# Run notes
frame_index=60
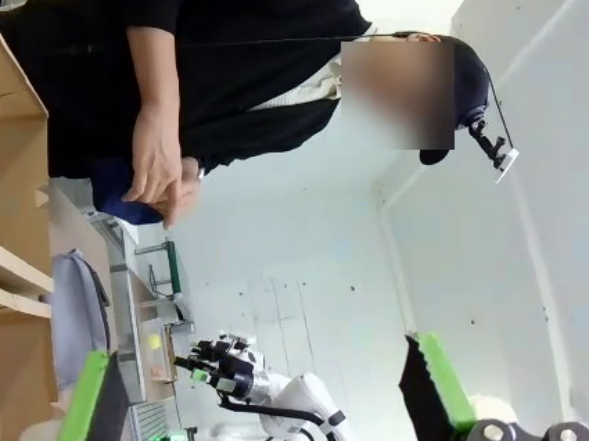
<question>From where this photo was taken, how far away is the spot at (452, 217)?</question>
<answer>I'd estimate 3.40 m.</answer>
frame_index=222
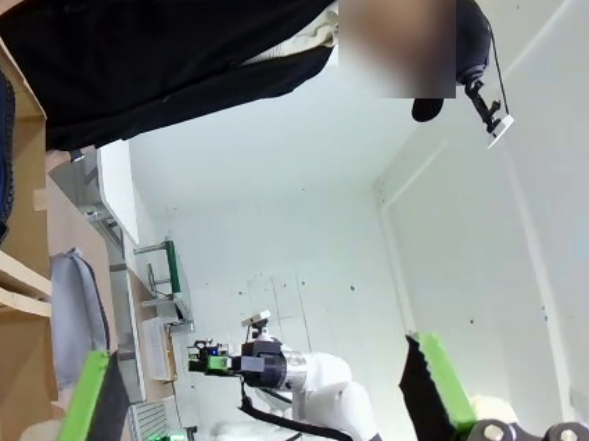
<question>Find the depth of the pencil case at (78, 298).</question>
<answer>Estimated at 0.74 m.</answer>
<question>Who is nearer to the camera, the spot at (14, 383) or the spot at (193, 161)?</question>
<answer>The spot at (14, 383) is closer.</answer>
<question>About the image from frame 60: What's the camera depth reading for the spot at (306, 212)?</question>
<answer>Around 4.19 m.</answer>
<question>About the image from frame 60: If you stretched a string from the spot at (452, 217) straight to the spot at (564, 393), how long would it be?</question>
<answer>Roughly 1.49 m in a straight line.</answer>
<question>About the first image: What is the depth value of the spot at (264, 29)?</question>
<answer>Roughly 0.72 m.</answer>
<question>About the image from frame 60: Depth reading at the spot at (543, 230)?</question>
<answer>That's 2.50 m.</answer>
